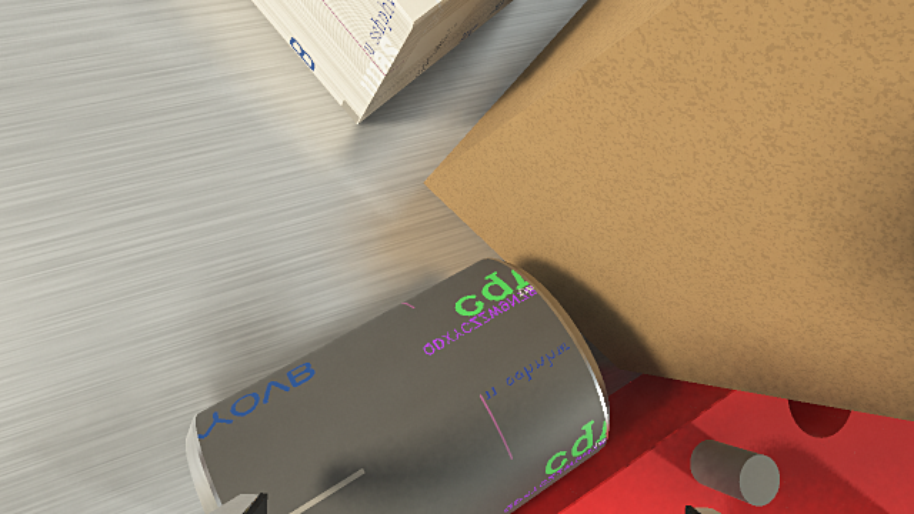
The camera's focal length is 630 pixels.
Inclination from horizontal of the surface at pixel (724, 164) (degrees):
90
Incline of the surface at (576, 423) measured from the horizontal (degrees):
22
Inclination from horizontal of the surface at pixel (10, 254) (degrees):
0
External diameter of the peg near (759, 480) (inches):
0.6
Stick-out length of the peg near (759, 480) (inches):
0.9
